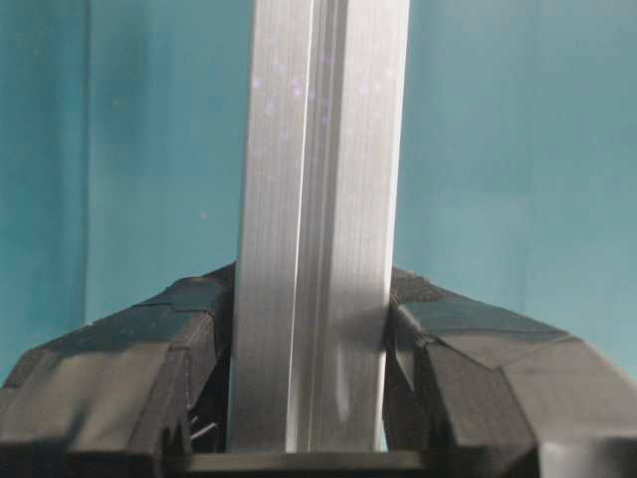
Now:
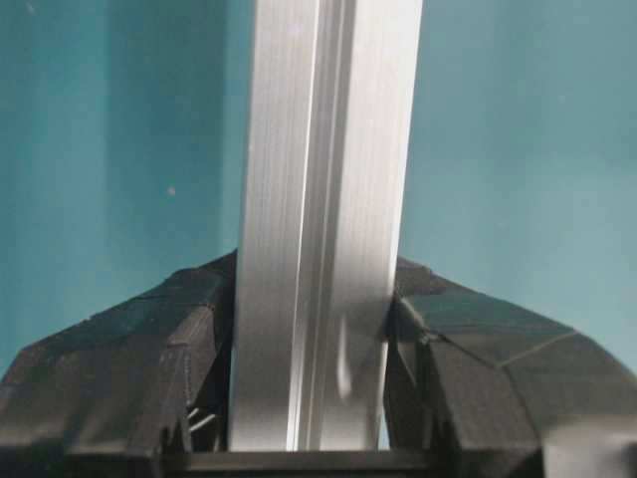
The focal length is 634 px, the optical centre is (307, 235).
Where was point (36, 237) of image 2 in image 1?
[132, 284]
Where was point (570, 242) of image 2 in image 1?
[460, 281]
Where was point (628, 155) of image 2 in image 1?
[490, 227]
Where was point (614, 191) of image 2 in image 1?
[484, 249]
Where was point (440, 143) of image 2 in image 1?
hidden
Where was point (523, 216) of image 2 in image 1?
[429, 265]
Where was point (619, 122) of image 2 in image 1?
[482, 208]
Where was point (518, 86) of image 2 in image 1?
[420, 188]
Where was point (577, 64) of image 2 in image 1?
[454, 175]
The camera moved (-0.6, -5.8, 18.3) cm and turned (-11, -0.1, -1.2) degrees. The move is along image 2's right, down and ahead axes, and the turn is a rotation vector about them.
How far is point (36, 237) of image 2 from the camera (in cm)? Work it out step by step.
Match in image 1: (132, 284)
Lens distortion: small
Corrected for the turn = (132, 284) rotated by (11, 0.1, 1.2) degrees = (133, 158)
Shift in x = 133 − 36 = 97 px
Pixels from centre = 133 − 307 = -174 px
Depth = (focal length × move right − pixels from centre × move ahead) / shift = (634 × (-0.6) − (-174) × 18.3) / 97 = (-380.4 − (-3184.2)) / 97 = 2803.8 / 97 = 28.9 cm
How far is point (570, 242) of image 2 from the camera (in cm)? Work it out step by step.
Match in image 1: (460, 281)
Lens distortion: small
Corrected for the turn = (460, 281) rotated by (11, 0.1, 1.2) degrees = (462, 162)
Shift in x = 462 − 570 = -108 px
Pixels from centre = 462 − 307 = 155 px
Depth = (focal length × move right − pixels from centre × move ahead) / shift = (634 × (-0.6) − 155 × 18.3) / (-108) = (-380.4 − 2836.5) / (-108) = -3216.9 / (-108) = 29.8 cm
